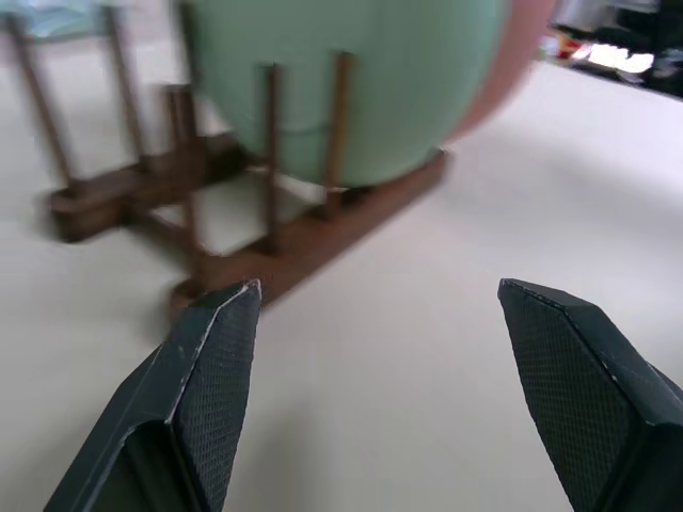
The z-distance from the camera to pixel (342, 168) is 20.4 cm.
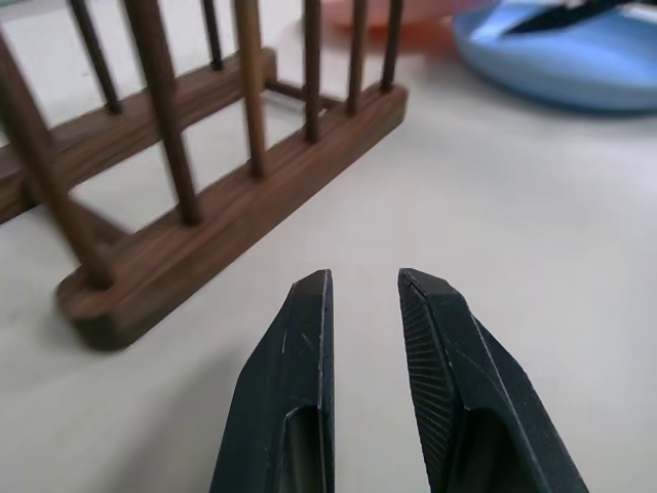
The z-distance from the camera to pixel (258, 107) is 15.2 cm.
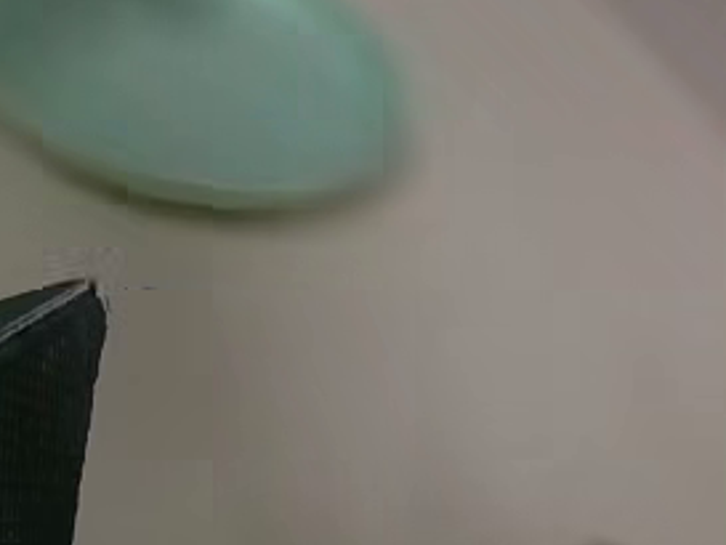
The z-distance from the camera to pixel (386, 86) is 48.7 cm.
